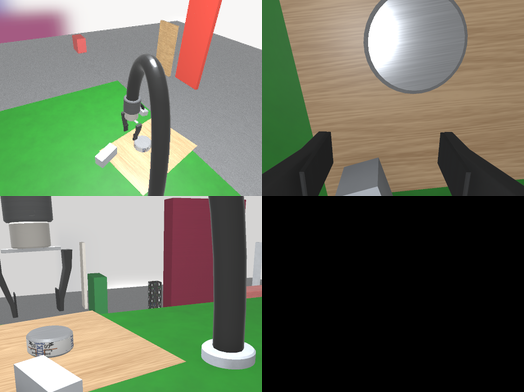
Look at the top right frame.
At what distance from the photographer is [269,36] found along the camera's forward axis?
0.563 ft

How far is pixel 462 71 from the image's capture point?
0.628ft

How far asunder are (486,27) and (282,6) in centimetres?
19.2

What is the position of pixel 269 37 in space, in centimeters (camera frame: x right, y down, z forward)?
(-11.7, -5.8, 17.2)

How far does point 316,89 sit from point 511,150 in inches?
9.21

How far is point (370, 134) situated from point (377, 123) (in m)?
0.015

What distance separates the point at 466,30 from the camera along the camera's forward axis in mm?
149

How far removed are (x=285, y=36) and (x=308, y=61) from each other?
1.16 inches

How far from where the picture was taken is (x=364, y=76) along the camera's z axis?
0.187 meters

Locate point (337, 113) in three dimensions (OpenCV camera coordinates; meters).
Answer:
(-0.061, 0.017, 0.197)

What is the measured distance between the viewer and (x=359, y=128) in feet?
0.666

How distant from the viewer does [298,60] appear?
17.9 cm

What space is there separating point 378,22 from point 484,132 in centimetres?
16.8

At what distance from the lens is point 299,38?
17.4 cm

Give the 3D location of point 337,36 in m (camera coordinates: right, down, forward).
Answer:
(-0.053, -0.059, 0.175)

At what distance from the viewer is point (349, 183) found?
0.186 meters

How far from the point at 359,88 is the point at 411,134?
7.8 centimetres

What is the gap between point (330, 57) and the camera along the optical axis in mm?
180
